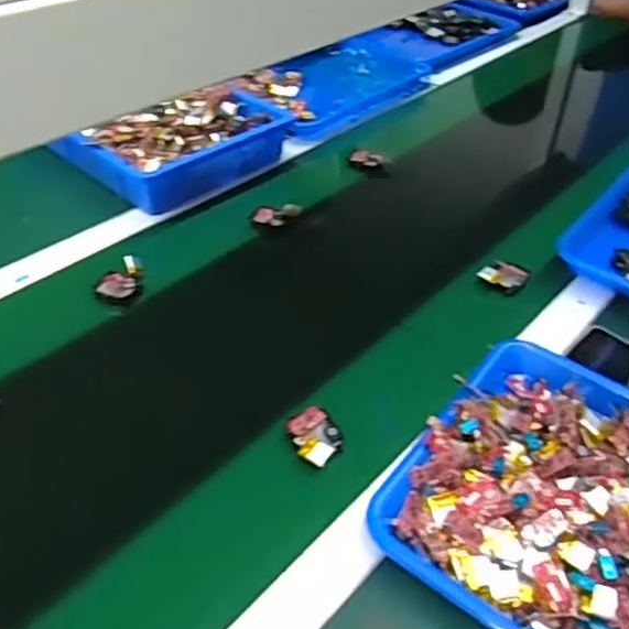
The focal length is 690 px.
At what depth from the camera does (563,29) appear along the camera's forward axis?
1.41 m

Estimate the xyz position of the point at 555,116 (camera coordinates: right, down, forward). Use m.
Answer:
(0.566, -0.474, 1.582)

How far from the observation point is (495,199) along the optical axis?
65.36 inches

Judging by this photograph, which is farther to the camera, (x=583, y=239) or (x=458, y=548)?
(x=583, y=239)

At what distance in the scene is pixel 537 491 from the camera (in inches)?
19.65

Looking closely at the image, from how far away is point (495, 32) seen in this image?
1.25 metres

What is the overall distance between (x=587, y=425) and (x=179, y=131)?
1.960 feet

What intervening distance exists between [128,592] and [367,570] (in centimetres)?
15.8

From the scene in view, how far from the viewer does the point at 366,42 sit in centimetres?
122.0

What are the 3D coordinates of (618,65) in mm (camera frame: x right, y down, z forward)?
(796, -660, 1748)

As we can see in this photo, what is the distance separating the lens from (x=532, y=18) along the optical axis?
1.34 m

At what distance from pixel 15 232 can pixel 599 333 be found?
63.2 centimetres

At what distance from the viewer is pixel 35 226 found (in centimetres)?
78.8

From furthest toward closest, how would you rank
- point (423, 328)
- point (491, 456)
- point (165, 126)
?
point (165, 126) > point (423, 328) > point (491, 456)

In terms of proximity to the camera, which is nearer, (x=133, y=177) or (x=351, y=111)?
(x=133, y=177)

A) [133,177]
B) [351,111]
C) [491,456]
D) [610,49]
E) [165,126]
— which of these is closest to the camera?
[491,456]

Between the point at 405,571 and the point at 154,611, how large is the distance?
168 millimetres

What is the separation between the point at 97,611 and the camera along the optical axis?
0.47 m

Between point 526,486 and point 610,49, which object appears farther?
point 610,49

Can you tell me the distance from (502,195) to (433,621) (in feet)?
4.43

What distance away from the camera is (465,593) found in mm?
458

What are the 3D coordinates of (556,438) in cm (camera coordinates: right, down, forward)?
(18.3, 8.9, 54.2)

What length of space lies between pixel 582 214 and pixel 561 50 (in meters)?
0.88
